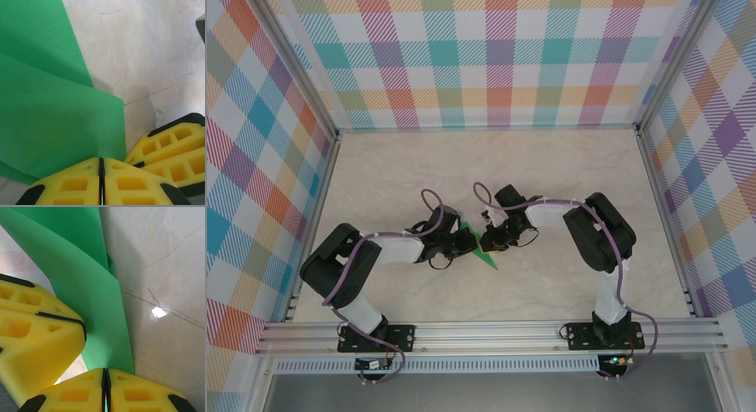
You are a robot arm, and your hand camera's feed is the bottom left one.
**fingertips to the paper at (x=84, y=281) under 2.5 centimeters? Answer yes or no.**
No

